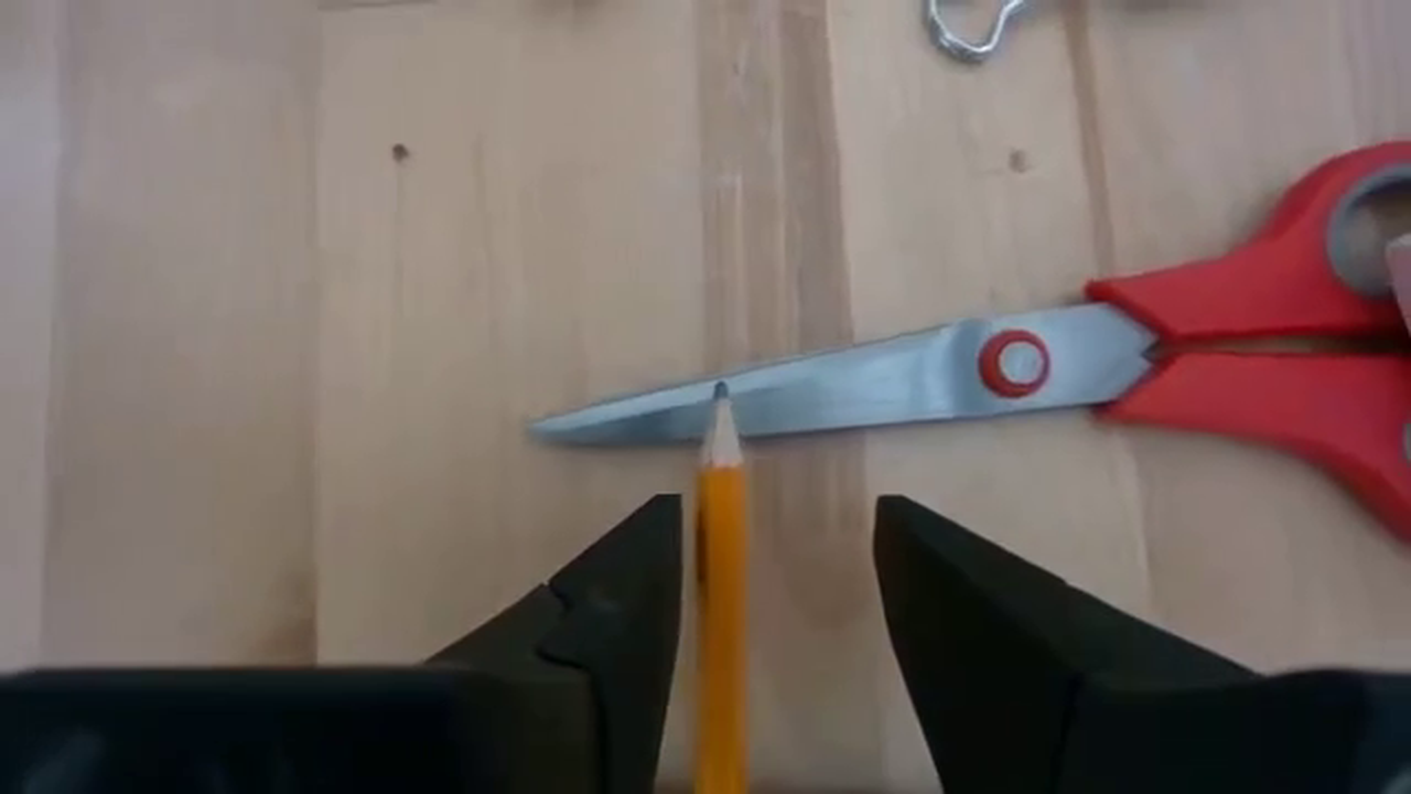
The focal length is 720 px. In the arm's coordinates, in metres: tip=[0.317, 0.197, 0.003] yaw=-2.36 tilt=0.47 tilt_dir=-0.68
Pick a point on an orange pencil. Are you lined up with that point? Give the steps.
Orange pencil: at (724, 576)
Going straight down, the gripper lands at: (776, 520)
Offset right in the image ≈ -0.008 m
Offset up in the image ≈ -0.008 m
Image right, in the arm's axes = (cos(yaw), sin(yaw)) = (cos(-2.36), sin(-2.36)) = (-0.710, -0.704)
Image up, in the arm's axes = (-sin(yaw), cos(yaw)) = (0.704, -0.710)
Move = offset right × image right + offset up × image up = -0.008 × (-0.710, -0.704) + (-0.008) × (0.704, -0.710) = (0.000, 0.011) m
Goal = tip + move = (0.317, 0.197) + (0.000, 0.011) = (0.317, 0.208) m
Distance to move = √(0.000² + 0.011²) = 0.011 m
Lined up (within 0.02 m)? 0.011 < 0.02, so yes
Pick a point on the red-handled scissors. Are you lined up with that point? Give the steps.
Red-handled scissors: at (1147, 378)
Going straight down, the gripper lands at: (776, 520)
Offset right in the image ≈ 0.059 m
Offset up in the image ≈ 0.023 m
Image right, in the arm's axes = (cos(yaw), sin(yaw)) = (cos(-2.36), sin(-2.36)) = (-0.710, -0.704)
Image up, in the arm's axes = (-sin(yaw), cos(yaw)) = (0.704, -0.710)
Move = offset right × image right + offset up × image up = 0.059 × (-0.710, -0.704) + 0.023 × (0.704, -0.710) = (-0.026, -0.058) m
Goal = tip + move = (0.317, 0.197) + (-0.026, -0.058) = (0.291, 0.139) m
Distance to move = √((-0.026)² + (-0.058)²) = 0.064 m
Lined up (within 0.02 m)? 0.064 ≥ 0.02, so no
